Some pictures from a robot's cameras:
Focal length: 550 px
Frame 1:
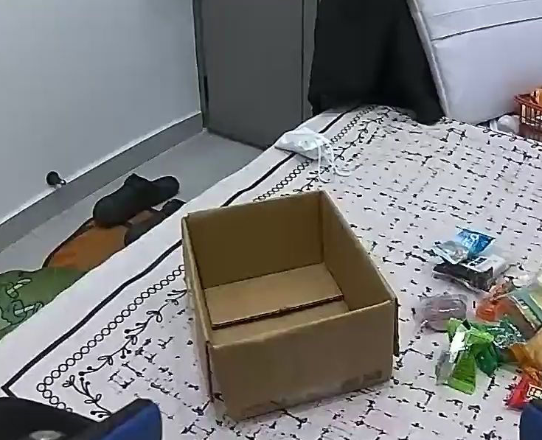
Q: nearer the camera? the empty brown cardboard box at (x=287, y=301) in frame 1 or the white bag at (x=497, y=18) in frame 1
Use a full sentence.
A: In the comparison between the empty brown cardboard box at (x=287, y=301) in frame 1 and the white bag at (x=497, y=18) in frame 1, the closer to the camera is the empty brown cardboard box.
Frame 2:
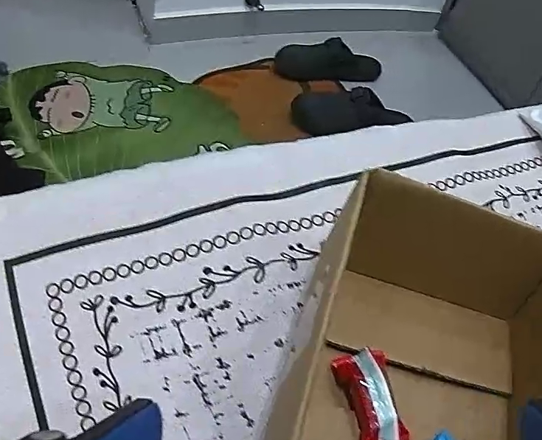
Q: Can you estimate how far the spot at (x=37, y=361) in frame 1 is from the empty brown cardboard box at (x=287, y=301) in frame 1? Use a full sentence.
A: As the crow flies, the empty brown cardboard box at (x=287, y=301) in frame 1 to the spot at (x=37, y=361) in frame 1 is 0.27 metres.
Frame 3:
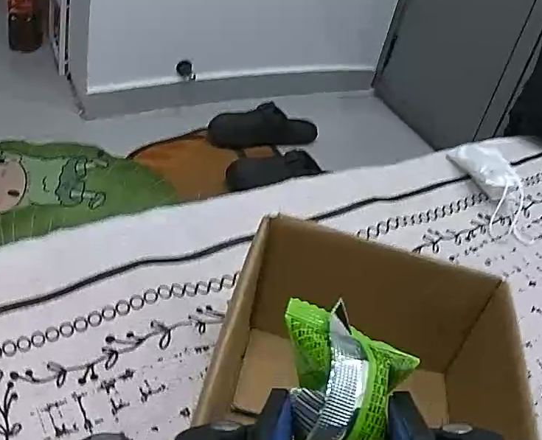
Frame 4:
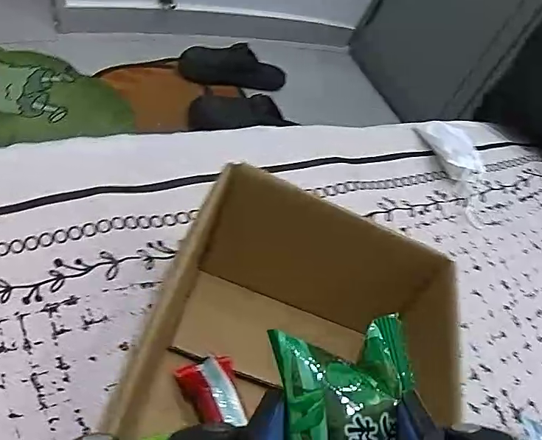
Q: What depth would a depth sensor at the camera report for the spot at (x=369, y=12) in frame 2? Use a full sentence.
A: From where the picture was taken, the spot at (x=369, y=12) in frame 2 is about 1.51 metres away.
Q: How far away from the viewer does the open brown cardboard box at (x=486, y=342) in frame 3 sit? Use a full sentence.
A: The distance between the lens and the open brown cardboard box at (x=486, y=342) in frame 3 is 0.30 metres.
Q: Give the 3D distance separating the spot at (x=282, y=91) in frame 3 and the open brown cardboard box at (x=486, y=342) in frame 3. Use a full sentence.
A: The vector from the spot at (x=282, y=91) in frame 3 to the open brown cardboard box at (x=486, y=342) in frame 3 has a length of 1.34 metres.
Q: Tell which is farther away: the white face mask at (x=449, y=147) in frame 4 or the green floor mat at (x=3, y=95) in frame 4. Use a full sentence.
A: Between the green floor mat at (x=3, y=95) in frame 4 and the white face mask at (x=449, y=147) in frame 4, the one that lies farther from the camera is the green floor mat.
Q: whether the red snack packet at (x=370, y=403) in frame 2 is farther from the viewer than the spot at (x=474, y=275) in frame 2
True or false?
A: false
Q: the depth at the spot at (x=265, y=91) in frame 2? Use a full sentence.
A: The z-distance from the camera to the spot at (x=265, y=91) in frame 2 is 1.27 metres.
